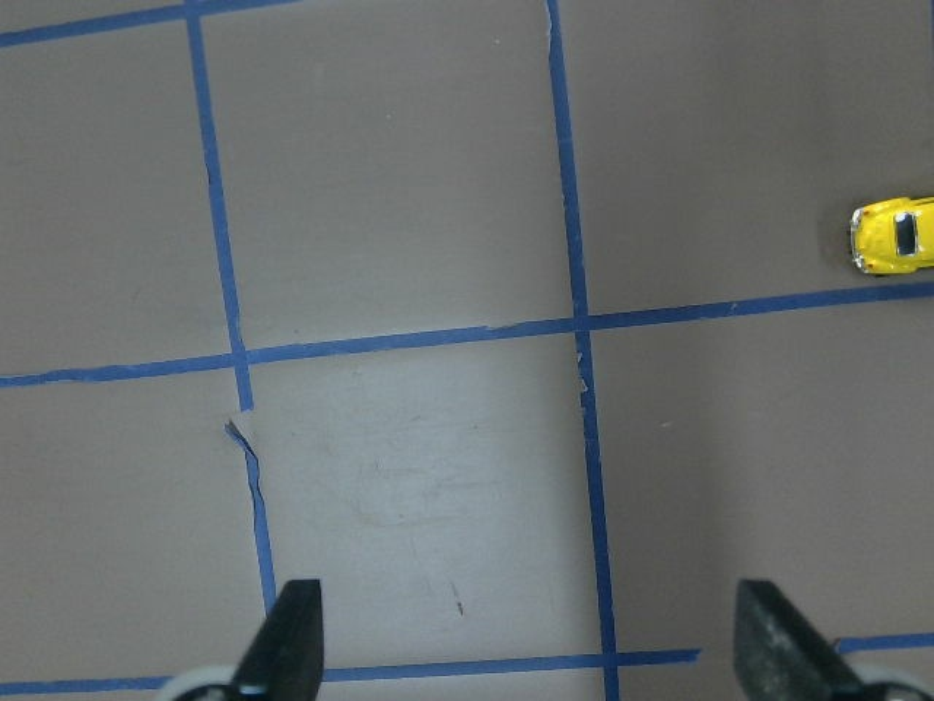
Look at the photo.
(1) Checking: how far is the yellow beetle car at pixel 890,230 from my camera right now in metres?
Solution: 0.425 m
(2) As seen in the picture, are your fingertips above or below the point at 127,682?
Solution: Above
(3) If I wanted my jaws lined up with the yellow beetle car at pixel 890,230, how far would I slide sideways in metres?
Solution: Right 0.253 m
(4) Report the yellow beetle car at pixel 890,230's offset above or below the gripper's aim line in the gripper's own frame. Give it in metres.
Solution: Up 0.106 m
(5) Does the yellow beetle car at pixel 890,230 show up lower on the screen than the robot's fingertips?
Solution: No
